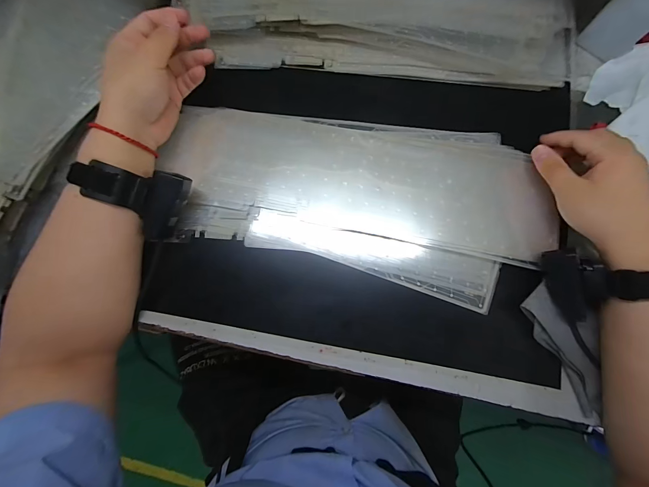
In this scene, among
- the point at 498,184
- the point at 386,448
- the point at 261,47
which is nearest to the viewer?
the point at 498,184

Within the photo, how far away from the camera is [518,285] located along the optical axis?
31.6 centimetres

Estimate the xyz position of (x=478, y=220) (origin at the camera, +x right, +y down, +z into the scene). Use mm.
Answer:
(172, -25, 326)

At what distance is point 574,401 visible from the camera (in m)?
0.303

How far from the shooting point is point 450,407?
1.765ft

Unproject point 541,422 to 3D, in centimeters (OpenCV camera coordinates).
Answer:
(41.9, 34.6, 56.4)

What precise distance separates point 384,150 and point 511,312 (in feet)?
0.744

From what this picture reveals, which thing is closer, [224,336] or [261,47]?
[224,336]

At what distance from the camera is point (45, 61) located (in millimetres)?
319

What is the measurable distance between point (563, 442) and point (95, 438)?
726 mm

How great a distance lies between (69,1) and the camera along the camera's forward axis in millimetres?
336

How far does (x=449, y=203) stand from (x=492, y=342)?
0.158 metres

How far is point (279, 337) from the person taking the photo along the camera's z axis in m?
0.325

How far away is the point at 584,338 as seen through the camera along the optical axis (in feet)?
1.012

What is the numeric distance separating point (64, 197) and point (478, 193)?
1.397ft

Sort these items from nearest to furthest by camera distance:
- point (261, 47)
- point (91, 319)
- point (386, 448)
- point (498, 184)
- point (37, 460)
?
point (37, 460) < point (91, 319) < point (498, 184) < point (261, 47) < point (386, 448)

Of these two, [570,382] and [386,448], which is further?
[386,448]

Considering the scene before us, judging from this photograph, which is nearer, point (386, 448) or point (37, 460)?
point (37, 460)

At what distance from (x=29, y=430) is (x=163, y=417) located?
47.3 centimetres

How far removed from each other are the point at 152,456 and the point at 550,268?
76.3 centimetres

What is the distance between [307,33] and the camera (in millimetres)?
364

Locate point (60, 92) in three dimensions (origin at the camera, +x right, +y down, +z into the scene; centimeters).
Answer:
(-29.4, -16.8, 32.4)

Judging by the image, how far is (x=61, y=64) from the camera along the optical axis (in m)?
0.324
